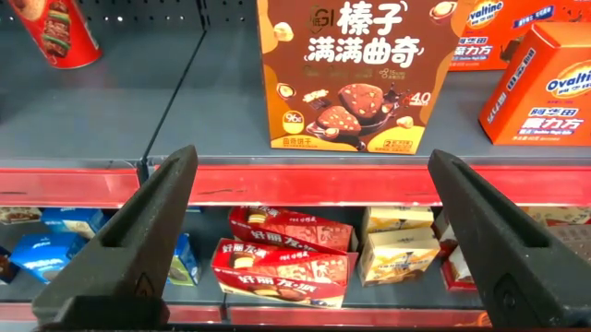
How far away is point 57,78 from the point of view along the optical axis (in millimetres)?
388

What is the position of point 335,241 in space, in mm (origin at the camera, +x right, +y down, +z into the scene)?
(74, 135, 542)

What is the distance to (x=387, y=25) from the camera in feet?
0.627

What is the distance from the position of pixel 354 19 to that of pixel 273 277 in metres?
0.440

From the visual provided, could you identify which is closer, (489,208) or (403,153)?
(489,208)

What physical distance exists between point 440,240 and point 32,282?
32.85 inches

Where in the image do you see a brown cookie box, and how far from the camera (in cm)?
[351,74], 21.9 cm

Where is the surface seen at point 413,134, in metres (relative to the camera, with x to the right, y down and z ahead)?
(0.101, -0.027, 0.258)

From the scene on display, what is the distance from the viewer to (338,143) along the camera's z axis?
27.3cm

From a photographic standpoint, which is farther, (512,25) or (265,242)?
(265,242)

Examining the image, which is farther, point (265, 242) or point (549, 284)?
point (265, 242)

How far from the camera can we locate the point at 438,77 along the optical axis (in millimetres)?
215

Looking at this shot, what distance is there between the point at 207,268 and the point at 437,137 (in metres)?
0.521

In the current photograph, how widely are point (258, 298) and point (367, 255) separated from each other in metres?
0.227

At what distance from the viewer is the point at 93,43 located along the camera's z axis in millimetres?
417

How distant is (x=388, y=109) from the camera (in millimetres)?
240

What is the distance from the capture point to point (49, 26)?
0.366 meters

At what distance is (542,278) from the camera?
2.59 inches
